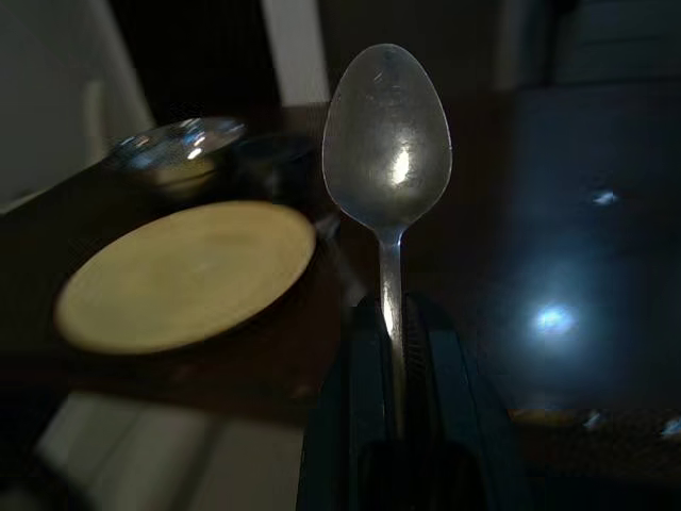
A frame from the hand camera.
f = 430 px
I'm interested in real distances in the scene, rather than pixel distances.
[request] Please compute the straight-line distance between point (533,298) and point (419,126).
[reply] 9 inches.
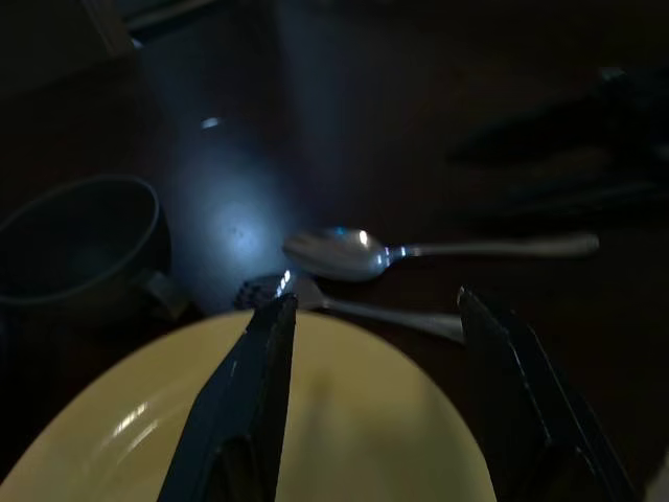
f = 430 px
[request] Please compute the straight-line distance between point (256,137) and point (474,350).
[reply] 13 inches.
